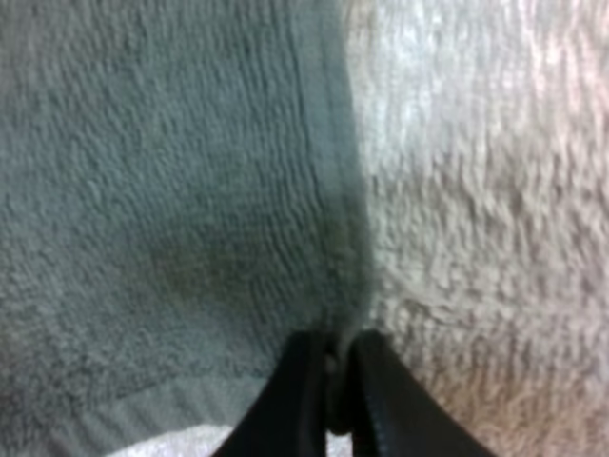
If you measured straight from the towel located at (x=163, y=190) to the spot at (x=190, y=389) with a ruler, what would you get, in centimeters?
4.6
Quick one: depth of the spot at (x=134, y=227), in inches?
4.9
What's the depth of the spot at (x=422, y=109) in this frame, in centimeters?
11.0
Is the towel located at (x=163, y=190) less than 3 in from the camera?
No.
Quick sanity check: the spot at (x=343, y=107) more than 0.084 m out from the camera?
Yes.
